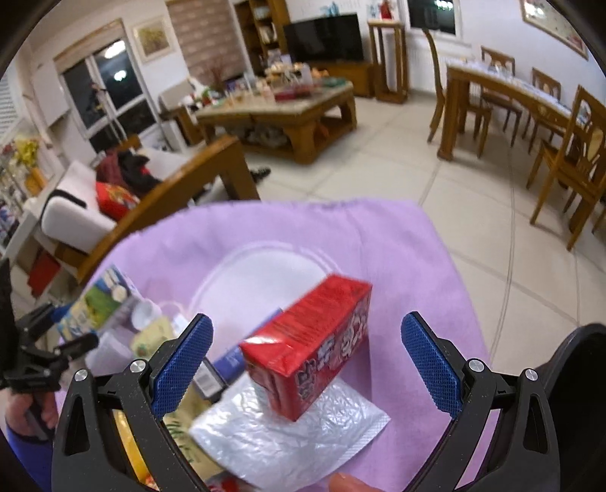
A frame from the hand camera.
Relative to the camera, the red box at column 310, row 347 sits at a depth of 10.2 cm.
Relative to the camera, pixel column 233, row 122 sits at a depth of 169.2 cm.
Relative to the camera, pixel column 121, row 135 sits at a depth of 204.7 cm.
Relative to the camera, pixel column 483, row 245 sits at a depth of 100.9 cm.
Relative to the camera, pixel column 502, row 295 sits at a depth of 82.7 cm.
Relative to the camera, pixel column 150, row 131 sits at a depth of 246.2 cm.
